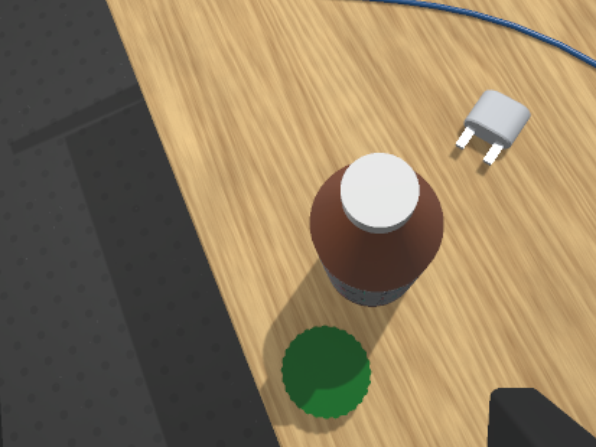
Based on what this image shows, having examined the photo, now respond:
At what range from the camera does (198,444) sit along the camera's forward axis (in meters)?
1.023

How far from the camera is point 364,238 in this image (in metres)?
0.253

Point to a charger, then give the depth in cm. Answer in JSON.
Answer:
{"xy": [494, 123], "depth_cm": 41.7}

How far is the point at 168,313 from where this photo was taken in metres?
1.074

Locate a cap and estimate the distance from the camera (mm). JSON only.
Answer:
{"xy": [326, 372], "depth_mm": 391}

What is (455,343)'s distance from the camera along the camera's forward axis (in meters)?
0.413

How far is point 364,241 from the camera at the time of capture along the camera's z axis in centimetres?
25.4

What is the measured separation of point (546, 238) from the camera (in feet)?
1.382

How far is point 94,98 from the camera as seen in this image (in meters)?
1.179

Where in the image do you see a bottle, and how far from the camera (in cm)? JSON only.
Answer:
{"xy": [375, 209], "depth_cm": 22.7}
